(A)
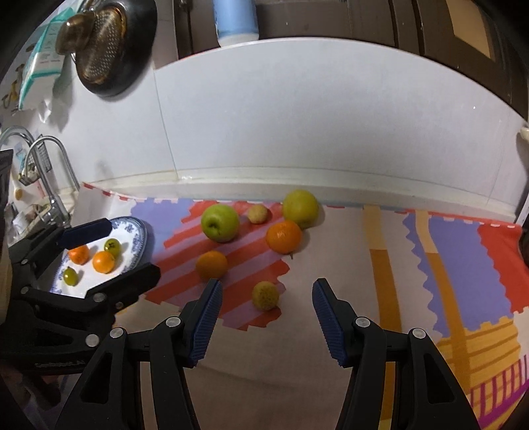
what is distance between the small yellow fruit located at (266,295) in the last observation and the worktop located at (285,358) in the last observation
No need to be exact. approx. 6 centimeters
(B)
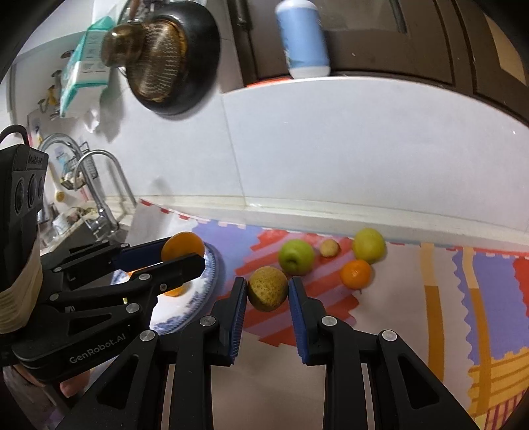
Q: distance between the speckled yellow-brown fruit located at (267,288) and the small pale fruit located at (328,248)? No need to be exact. approx. 19 centimeters
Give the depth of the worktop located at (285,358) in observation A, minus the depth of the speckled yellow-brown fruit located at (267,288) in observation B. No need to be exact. 3 centimeters
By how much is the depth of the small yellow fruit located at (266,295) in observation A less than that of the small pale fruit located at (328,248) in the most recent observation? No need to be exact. 11 centimeters
